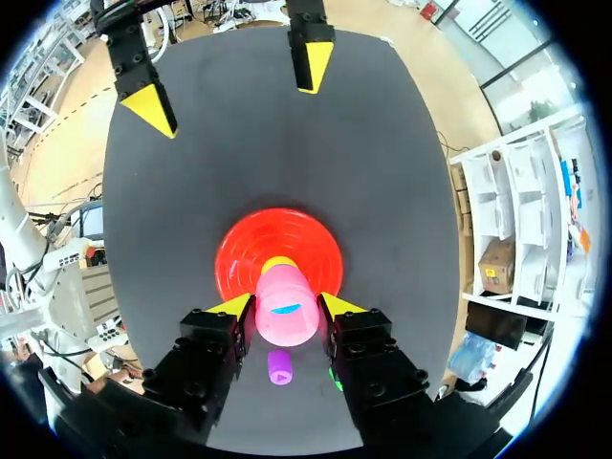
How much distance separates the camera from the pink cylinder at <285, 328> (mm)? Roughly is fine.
95 mm
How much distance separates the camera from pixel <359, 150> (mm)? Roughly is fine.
296 mm
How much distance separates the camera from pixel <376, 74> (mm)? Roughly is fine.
310 mm
